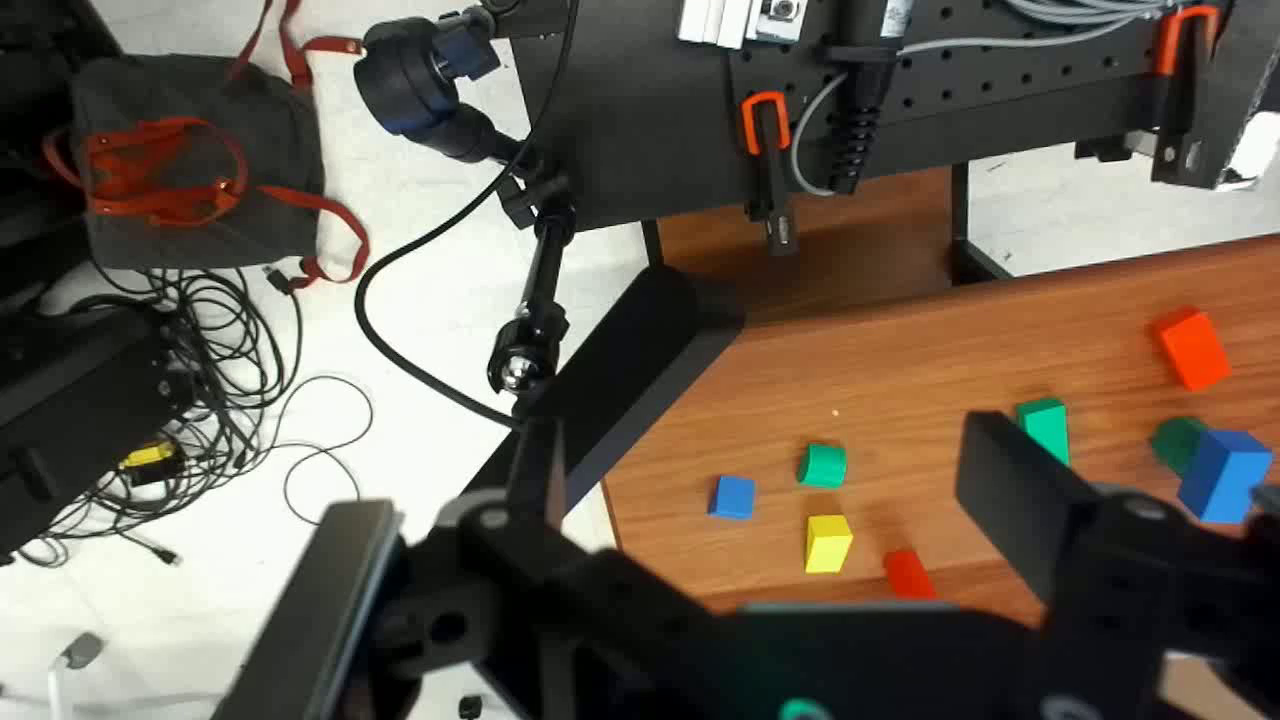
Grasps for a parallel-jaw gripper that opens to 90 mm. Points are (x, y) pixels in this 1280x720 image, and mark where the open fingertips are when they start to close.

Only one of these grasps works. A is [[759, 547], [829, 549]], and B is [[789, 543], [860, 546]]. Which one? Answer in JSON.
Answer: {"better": "B", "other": "finger_hits_object"}

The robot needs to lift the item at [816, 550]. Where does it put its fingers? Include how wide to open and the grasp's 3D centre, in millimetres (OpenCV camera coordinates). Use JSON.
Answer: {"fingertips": [[794, 541], [856, 541]], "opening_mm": 53, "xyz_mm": [157, 153, 624]}

